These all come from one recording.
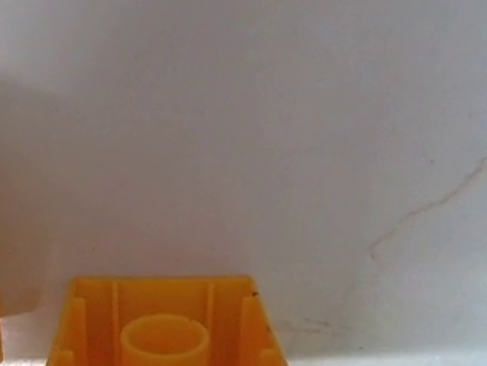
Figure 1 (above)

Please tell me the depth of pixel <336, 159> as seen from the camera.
About 10.1 centimeters from the camera.
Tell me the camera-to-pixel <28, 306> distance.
Its depth is about 10.0 centimeters.
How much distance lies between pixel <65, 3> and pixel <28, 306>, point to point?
Somewhere around 5.0 centimeters.
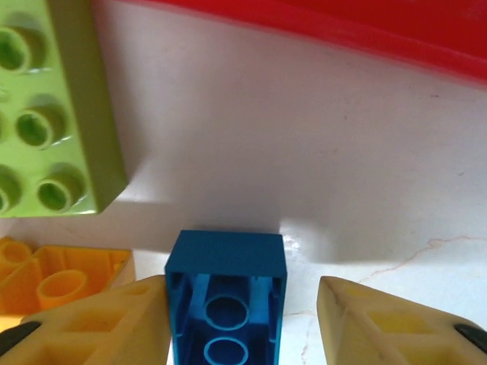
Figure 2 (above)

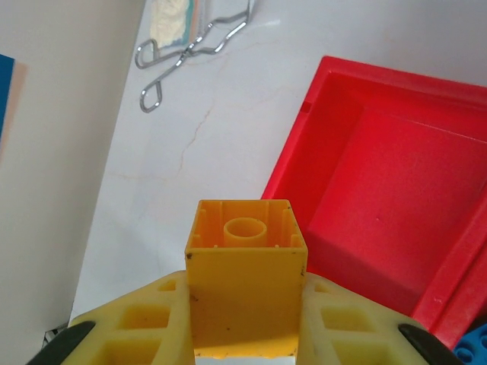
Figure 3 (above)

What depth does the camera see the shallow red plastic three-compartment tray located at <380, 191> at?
23.8 centimeters, roughly.
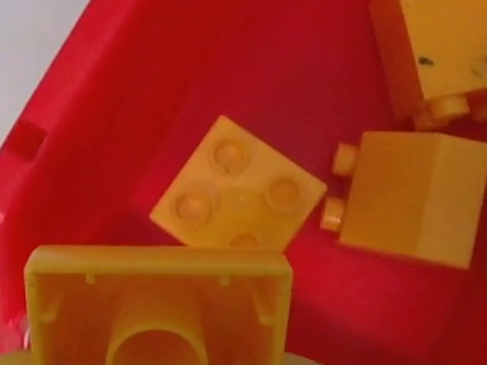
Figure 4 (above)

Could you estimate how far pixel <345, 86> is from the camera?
I'd say 19.6 centimeters.
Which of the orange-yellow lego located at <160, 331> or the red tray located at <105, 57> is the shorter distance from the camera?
The orange-yellow lego is the nearer one.
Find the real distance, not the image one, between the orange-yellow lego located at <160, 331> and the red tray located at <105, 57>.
Best guess: 6.4 centimeters.
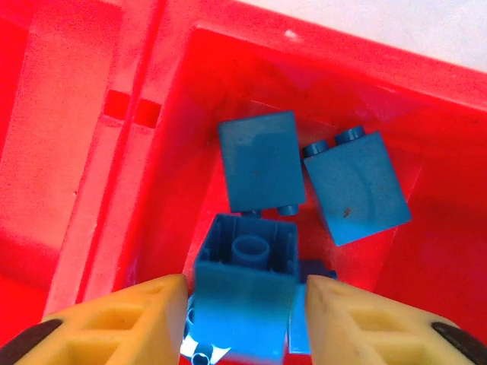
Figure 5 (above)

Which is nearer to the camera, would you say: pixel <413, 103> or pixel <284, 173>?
The closer one is pixel <413, 103>.
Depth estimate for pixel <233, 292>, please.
The camera is 9.0 centimeters from pixel <233, 292>.
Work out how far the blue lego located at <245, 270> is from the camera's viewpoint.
That's 8.8 centimeters.
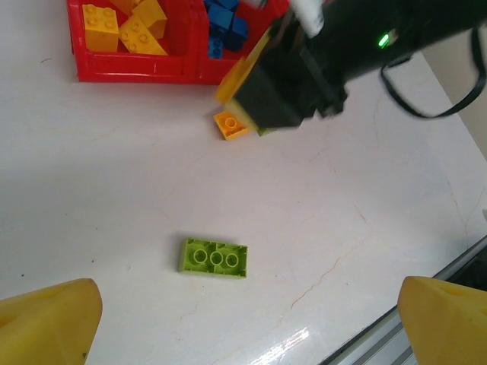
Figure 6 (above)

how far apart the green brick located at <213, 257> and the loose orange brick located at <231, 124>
Roughly 15.7 centimeters.
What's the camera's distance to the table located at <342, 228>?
Depth: 39.4 centimeters.
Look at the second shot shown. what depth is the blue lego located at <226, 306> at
Close to 8.9 centimeters.
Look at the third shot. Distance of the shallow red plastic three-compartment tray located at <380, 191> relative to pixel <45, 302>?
They're about 62.6 centimeters apart.
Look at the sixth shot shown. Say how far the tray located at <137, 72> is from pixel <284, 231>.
I'd say 23.8 centimeters.
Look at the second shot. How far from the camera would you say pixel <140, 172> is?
The camera is 9.5 centimeters from pixel <140, 172>.
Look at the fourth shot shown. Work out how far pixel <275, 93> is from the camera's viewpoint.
Estimated at 19.6 centimeters.
